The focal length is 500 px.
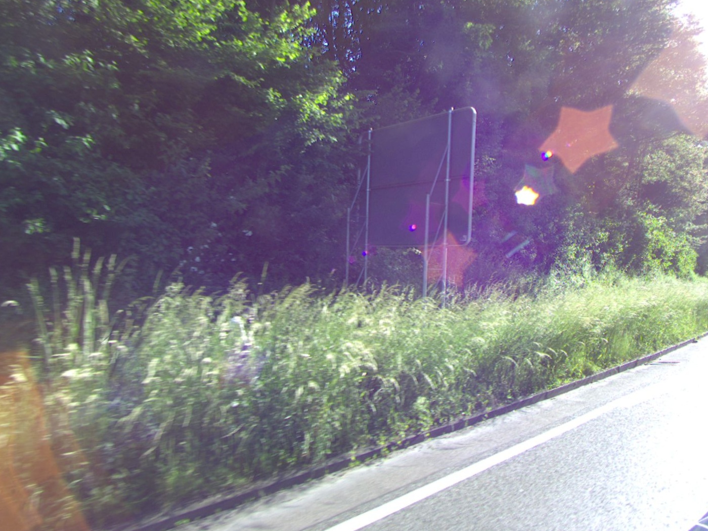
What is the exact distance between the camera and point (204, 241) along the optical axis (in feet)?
23.3

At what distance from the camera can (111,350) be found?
179 inches

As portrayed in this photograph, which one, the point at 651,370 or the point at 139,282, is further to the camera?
the point at 651,370

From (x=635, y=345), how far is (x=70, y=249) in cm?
997

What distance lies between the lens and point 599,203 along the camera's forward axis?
26.4 meters

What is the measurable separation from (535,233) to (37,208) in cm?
1434

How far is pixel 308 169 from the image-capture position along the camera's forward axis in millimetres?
8566

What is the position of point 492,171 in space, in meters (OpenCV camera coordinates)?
(4.02, -2.66, 15.21)

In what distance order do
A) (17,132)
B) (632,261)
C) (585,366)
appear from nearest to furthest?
(17,132), (585,366), (632,261)

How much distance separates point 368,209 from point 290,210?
4.97ft

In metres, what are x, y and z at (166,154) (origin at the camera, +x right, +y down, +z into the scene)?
(-2.75, -1.56, 7.15)

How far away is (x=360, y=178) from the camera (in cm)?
971

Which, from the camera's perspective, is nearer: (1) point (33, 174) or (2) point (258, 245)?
(1) point (33, 174)

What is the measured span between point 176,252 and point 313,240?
3377 millimetres

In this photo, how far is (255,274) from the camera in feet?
27.0

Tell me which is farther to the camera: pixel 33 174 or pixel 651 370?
pixel 651 370

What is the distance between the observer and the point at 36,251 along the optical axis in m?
5.85

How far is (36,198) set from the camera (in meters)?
5.73

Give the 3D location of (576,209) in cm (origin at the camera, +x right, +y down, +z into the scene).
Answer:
(875, -214, 2089)

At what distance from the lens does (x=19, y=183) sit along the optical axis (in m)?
5.63

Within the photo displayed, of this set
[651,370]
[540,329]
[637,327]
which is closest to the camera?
[540,329]

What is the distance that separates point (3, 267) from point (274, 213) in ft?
12.8

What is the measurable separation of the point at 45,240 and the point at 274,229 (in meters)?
3.35
